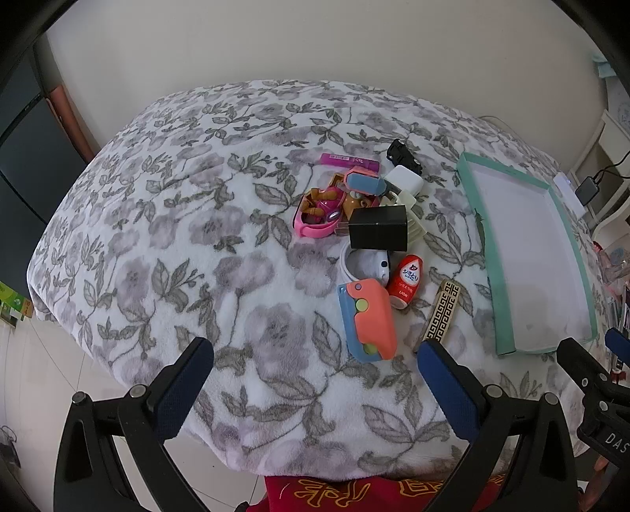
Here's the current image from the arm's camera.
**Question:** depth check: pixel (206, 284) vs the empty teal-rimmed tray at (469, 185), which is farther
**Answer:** The empty teal-rimmed tray at (469, 185).

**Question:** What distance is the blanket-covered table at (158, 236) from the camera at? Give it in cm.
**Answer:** 26.5 cm.

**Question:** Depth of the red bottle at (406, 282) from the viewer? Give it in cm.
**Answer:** 21.0 cm.

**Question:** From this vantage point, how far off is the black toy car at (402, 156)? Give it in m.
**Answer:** 0.284 m.

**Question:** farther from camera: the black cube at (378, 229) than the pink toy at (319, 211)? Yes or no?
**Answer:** No.

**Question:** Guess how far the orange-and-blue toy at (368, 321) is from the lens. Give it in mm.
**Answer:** 186 mm.

